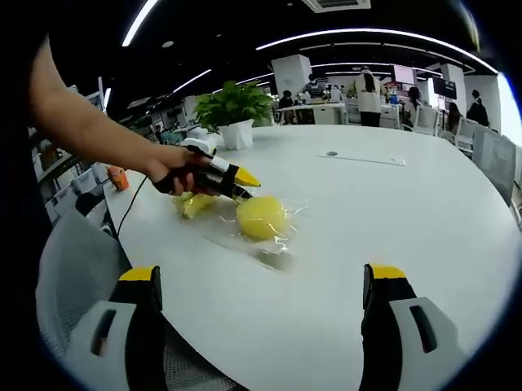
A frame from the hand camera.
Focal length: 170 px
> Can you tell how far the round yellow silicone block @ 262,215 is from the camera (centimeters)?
25.9
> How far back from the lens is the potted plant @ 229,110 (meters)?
0.652
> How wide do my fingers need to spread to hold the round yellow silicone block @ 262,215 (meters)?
0.074
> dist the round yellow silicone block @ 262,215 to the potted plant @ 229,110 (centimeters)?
56.2
